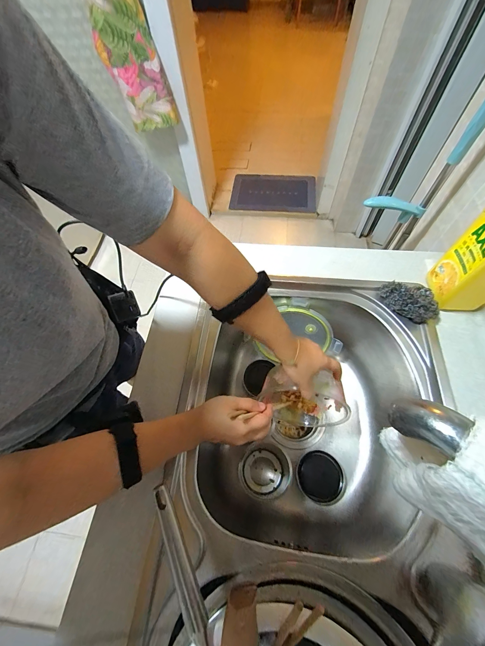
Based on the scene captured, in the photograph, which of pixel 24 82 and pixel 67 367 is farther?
pixel 67 367

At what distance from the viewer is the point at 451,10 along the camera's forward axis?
82.0 cm

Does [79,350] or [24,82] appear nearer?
[24,82]

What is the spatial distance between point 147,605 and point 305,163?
230.4 cm

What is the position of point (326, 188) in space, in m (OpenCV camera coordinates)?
(0.487, -0.784, 1.509)

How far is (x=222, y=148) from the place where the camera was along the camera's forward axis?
196.5 cm

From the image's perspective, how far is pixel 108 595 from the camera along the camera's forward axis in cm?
31.1

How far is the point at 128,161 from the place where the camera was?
7.94 inches

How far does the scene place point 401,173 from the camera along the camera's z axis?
157.9 centimetres

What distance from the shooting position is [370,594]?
0.307 meters

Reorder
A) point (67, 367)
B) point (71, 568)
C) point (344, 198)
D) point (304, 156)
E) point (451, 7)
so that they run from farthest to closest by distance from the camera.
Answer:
1. point (304, 156)
2. point (344, 198)
3. point (71, 568)
4. point (451, 7)
5. point (67, 367)

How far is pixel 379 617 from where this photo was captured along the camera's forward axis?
0.971ft

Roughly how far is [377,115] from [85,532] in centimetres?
216.9

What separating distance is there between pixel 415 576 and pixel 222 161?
2291mm

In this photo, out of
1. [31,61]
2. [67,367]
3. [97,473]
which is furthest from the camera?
[67,367]

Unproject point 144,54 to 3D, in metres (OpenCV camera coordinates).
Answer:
(-0.386, -1.059, 1.025)

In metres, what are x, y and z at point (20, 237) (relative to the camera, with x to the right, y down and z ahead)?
(-0.172, -0.066, 0.202)

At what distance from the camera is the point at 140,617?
304 mm

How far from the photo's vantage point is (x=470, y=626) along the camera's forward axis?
0.228 m

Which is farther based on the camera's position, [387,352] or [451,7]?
[451,7]

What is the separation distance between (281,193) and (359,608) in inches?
74.44

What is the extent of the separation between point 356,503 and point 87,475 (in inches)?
18.57

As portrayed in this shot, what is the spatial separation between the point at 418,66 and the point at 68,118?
4.491ft
